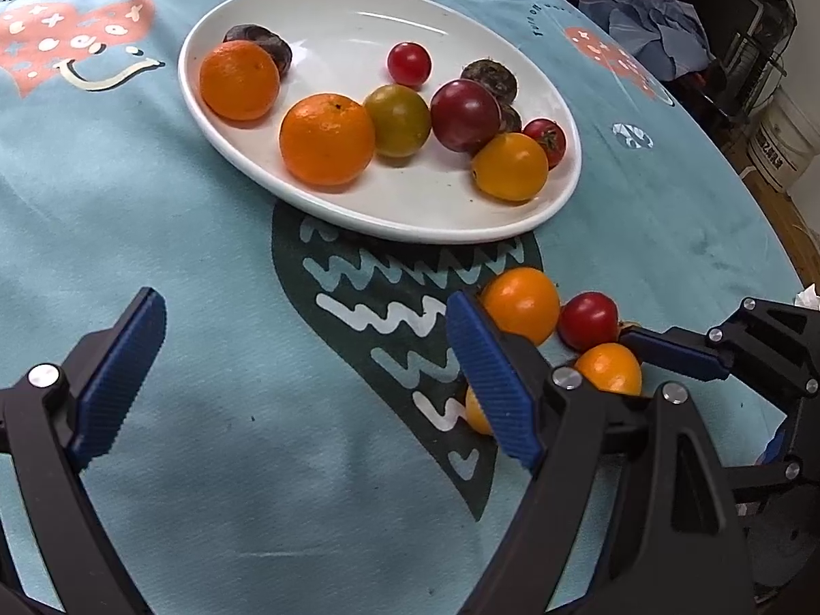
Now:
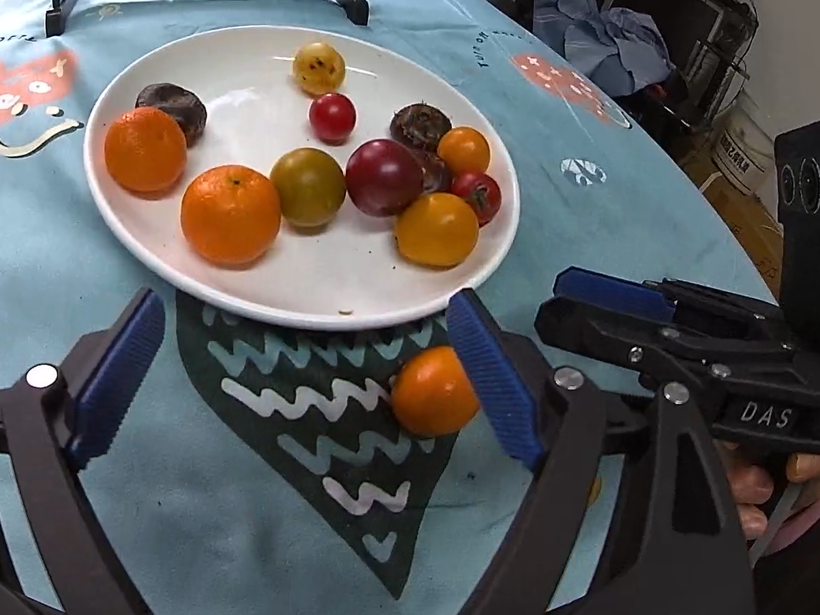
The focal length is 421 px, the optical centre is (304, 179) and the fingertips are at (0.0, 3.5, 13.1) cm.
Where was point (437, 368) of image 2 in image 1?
[517, 287]
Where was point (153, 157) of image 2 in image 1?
[250, 85]
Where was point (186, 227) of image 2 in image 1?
[285, 149]
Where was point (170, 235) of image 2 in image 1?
[264, 159]
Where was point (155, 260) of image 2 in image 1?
[260, 171]
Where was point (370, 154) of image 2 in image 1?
[453, 93]
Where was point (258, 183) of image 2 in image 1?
[356, 109]
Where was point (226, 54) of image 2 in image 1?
[304, 4]
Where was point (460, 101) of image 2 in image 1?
[523, 60]
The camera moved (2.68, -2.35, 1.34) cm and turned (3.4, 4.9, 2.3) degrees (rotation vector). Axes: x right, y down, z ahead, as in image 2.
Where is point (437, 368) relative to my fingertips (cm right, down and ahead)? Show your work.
Same point in image 1: (517, 287)
Lens distortion: too large to triangulate
Depth ≈ 14.3 cm
Right of the camera ≈ 5.1 cm
Down from the camera ≈ 7.2 cm
Offset = (right, down, depth) - fingertips = (5.1, 7.2, 14.3) - (0.0, 3.5, 13.1) = (5.1, 3.7, 1.2) cm
Would closing now pinch that exact spot? no
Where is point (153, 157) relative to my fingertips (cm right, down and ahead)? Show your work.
Same point in image 1: (250, 85)
Lens distortion: too large to triangulate
Depth ≈ 19.8 cm
Right of the camera ≈ -7.5 cm
Down from the camera ≈ -1.1 cm
Offset = (right, down, depth) - fingertips = (-7.5, -1.1, 19.8) - (0.0, 3.5, 13.1) = (-7.5, -4.6, 6.7) cm
Would closing now pinch that exact spot? no
